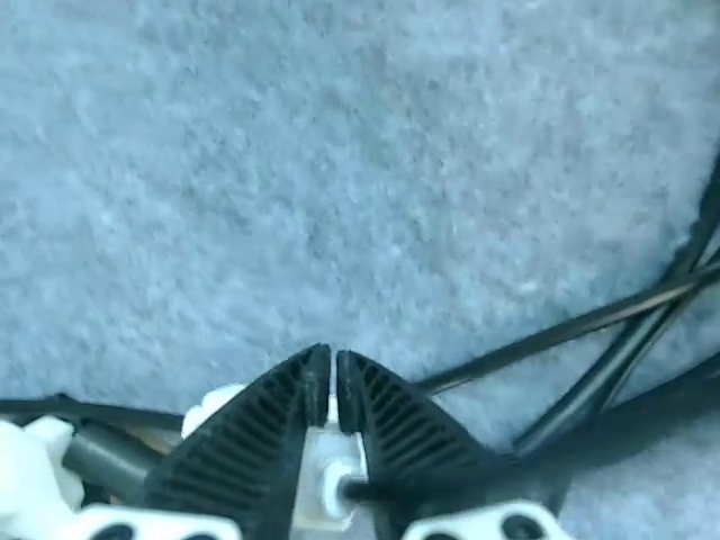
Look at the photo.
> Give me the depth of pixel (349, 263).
14.4 centimeters from the camera.
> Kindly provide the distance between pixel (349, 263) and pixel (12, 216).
Around 10.9 centimeters.
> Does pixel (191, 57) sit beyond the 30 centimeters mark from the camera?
No.
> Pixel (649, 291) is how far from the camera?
Approximately 12.5 centimeters.
